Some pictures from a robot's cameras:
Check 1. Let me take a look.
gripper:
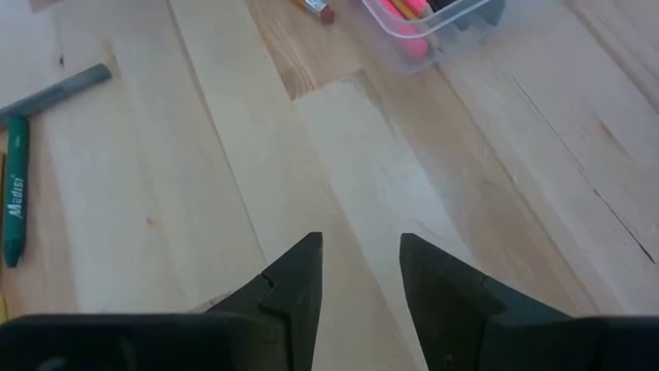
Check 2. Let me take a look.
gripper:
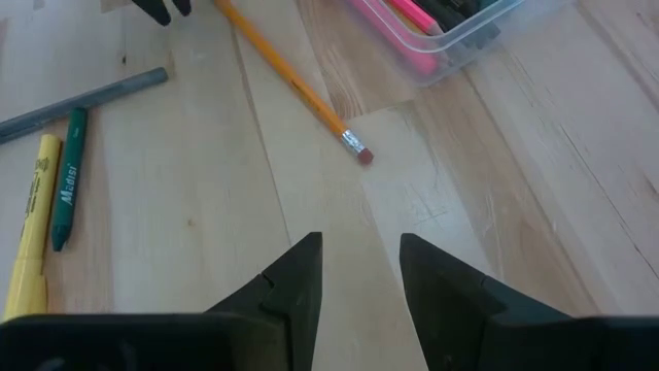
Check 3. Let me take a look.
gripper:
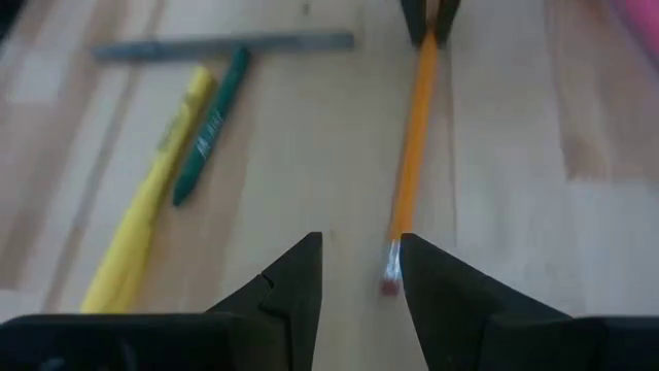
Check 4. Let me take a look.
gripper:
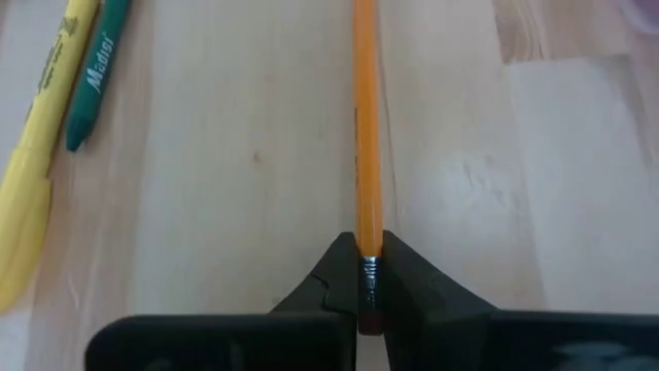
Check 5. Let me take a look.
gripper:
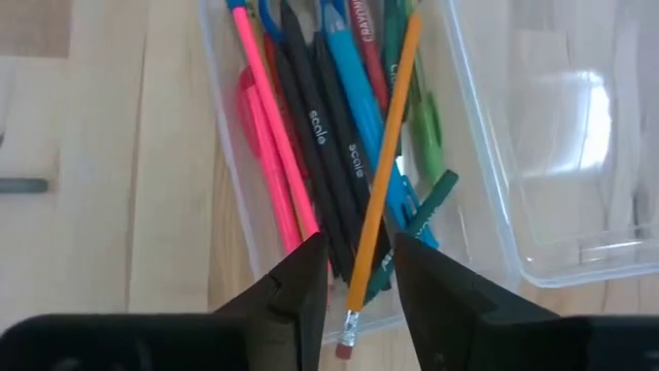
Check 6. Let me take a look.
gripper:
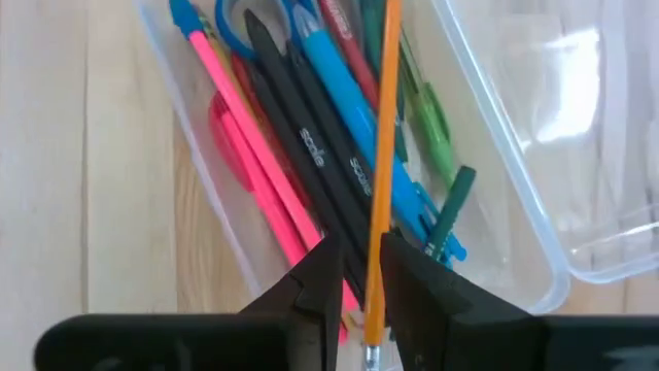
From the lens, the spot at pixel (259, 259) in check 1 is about 6 in away.
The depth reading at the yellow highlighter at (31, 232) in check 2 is 7 in.
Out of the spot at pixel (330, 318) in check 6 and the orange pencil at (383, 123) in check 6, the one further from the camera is the orange pencil at (383, 123) in check 6.
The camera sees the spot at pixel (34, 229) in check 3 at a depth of 6 in.
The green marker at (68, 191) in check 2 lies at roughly 7 in from the camera.
